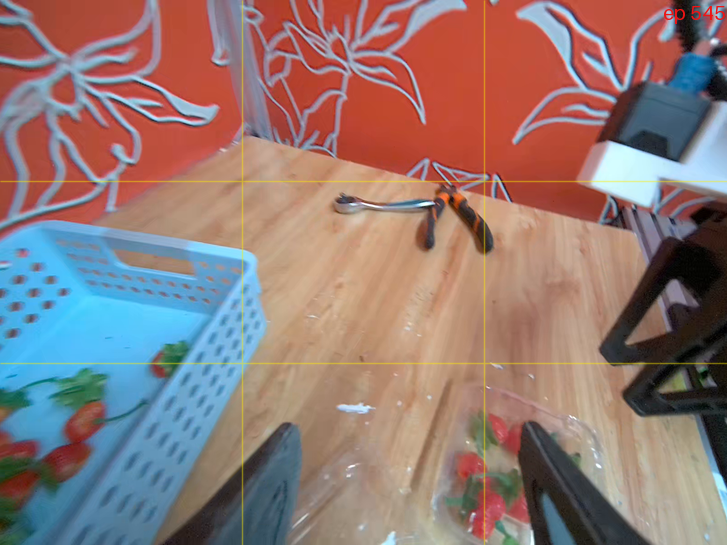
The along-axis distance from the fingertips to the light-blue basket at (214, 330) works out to eleven centimetres.
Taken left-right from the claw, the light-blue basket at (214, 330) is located thirteen centimetres to the left.
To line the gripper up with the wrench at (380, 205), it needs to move four centimetres to the left.
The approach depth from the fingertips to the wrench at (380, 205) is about thirty-eight centimetres.
